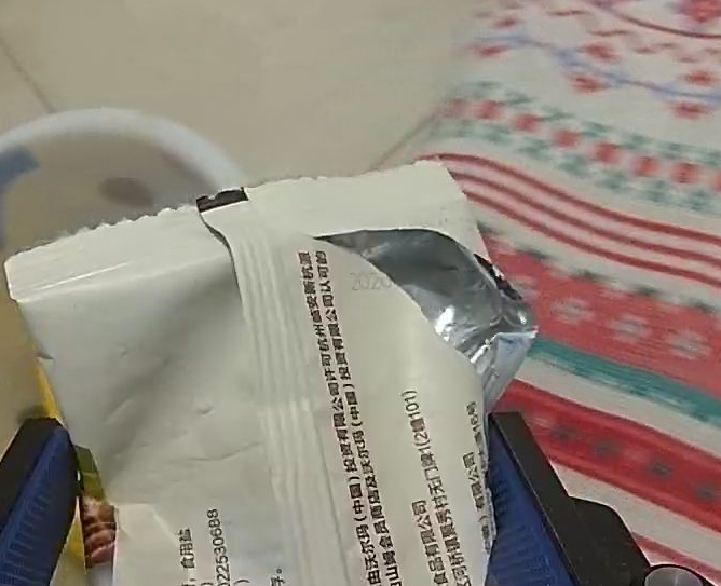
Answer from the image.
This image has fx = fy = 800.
Q: How far is the white snack packet at (x=275, y=416) from me, looking through this camera (cm)? Just the number.
A: 9.3
Q: Distance of point (x=712, y=60) relative to the white snack packet at (x=275, y=416) (cm)? Just the number.
A: 15.8
Q: what's the real distance point (x=335, y=116) to point (x=320, y=77)
Use cm. Just the number.
A: 4.2
